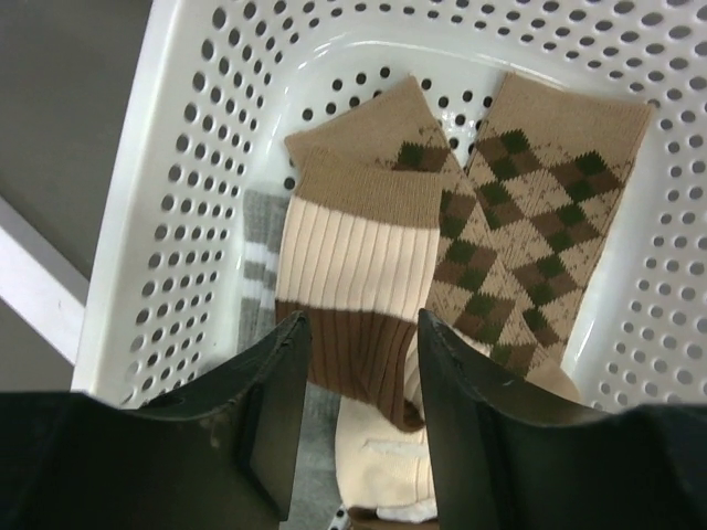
The diamond-patterned cloth at 520,209 sits 21.5 cm from the camera.
The white basket at 177,222 has a depth from the camera of 17.4 cm.
From where the picture was taken, the spot at 250,99 is about 19.4 cm away.
The tan sock at 359,253 sits 20.0 cm from the camera.
The 3D distance between the diamond-patterned cloth at 520,209 and the tan sock at 359,253 comes to 8.5 cm.
The distance between the lens and the spot at 227,256 is 22.0 cm.
